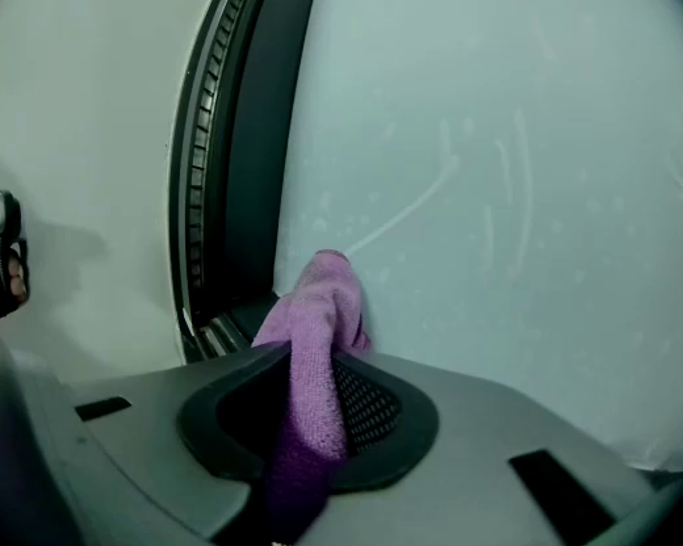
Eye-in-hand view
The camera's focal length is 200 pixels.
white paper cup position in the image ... white paper cup not found
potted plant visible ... no
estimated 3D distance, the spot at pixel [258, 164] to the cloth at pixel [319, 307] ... 0.134 m
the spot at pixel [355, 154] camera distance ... 0.122 m
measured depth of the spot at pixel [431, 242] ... 0.107 m
